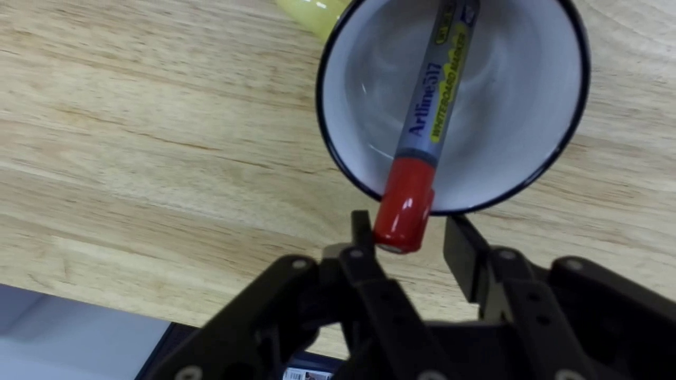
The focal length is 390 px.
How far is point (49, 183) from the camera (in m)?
0.290
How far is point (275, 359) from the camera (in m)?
0.103
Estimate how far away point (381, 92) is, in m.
0.218
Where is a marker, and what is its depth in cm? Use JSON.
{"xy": [439, 95], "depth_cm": 15.9}
